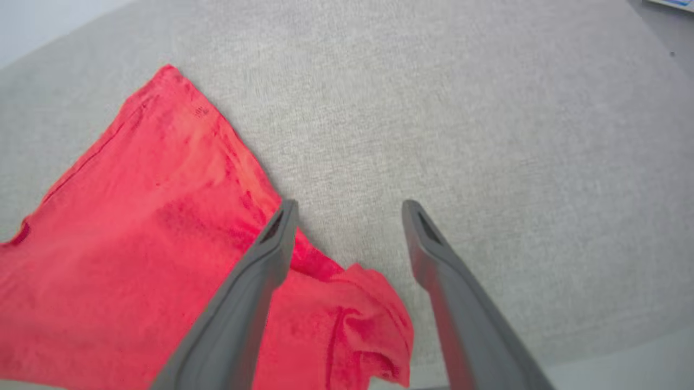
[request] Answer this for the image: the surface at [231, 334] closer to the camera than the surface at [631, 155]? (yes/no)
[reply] yes
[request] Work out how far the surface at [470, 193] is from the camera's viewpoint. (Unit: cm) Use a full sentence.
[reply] The surface at [470, 193] sits 17.4 centimeters from the camera.
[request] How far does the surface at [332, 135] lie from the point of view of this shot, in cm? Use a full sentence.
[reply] Relative to the camera, the surface at [332, 135] sits at a depth of 20.1 centimeters.
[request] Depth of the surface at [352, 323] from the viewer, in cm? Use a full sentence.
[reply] The surface at [352, 323] sits 15.8 centimeters from the camera.
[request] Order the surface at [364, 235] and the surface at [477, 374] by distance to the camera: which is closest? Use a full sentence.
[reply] Of the surface at [364, 235] and the surface at [477, 374], the shallower in depth is the surface at [477, 374].
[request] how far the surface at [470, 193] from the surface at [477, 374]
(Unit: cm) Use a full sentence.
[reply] The surface at [477, 374] lies at a distance from the surface at [470, 193] of about 13.7 centimeters.
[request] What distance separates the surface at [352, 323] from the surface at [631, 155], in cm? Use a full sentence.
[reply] Between the surface at [352, 323] and the surface at [631, 155], the distance is 20.8 centimeters.
